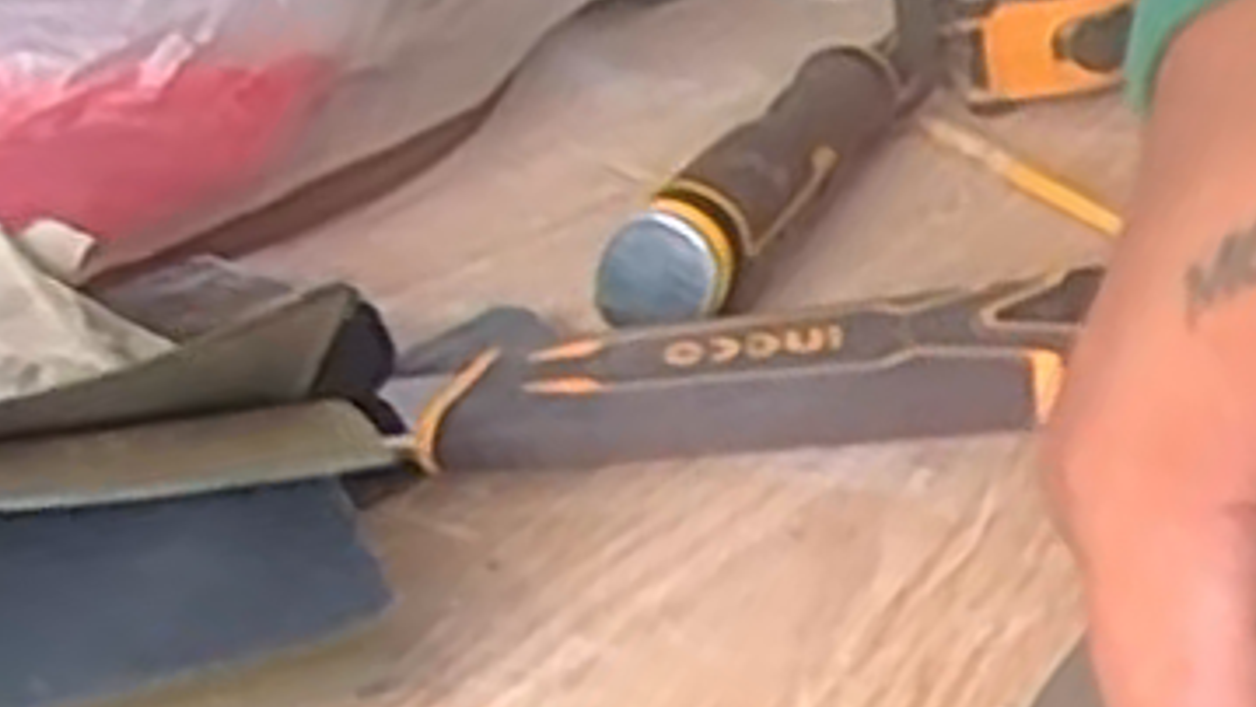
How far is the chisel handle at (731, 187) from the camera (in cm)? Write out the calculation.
Edges: (884, 53), (610, 328)
Physical size ≈ 9.7 cm
Apparent size = sqrt((884 - 610)^2 + (328 - 53)^2) = 388 px
Focal length ≈ 2190 px
Distance from the camera = focal length * physical size / apparent size = 2190 * 9.7 / 388 = 54.8 cm
